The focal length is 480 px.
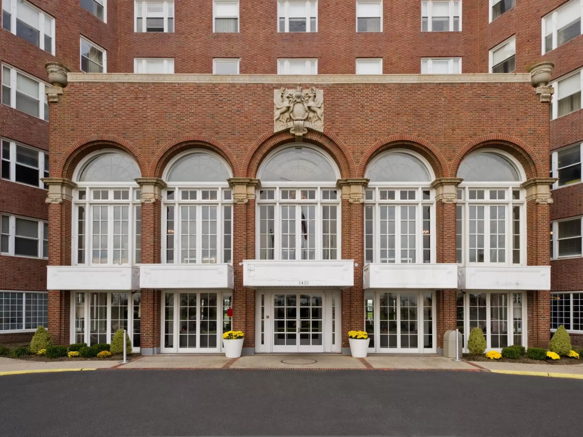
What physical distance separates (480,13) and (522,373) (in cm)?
1955

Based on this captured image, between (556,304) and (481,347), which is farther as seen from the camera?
(556,304)

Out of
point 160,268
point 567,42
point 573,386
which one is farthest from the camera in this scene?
point 567,42

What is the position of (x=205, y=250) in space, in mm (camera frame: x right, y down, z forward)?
(-3128, 1157, 17272)

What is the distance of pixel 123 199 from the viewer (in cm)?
1741

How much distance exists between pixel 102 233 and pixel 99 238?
0.21 m

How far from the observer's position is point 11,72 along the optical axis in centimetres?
2044

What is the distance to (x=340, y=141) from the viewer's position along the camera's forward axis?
16.9m

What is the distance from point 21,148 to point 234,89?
10636mm

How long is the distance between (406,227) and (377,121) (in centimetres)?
394

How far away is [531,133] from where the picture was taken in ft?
55.1

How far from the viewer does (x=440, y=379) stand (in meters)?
12.3

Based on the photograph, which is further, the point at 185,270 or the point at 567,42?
the point at 567,42

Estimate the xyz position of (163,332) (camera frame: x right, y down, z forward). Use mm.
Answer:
(-4548, 4068, 16982)

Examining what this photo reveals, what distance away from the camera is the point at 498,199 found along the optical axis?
56.8 ft

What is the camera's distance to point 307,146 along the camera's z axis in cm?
1746

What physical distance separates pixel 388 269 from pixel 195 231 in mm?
6998

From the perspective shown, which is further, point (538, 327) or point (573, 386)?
point (538, 327)

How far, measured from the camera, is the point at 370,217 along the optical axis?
1736cm

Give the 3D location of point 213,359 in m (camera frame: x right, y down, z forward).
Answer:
(-2.54, 4.60, 15.56)

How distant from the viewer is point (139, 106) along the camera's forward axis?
55.7 ft

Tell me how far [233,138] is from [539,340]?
41.9ft

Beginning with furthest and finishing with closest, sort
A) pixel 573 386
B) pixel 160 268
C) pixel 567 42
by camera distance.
pixel 567 42 > pixel 160 268 > pixel 573 386
